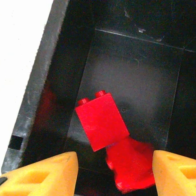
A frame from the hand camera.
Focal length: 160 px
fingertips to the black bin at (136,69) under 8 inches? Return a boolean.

true

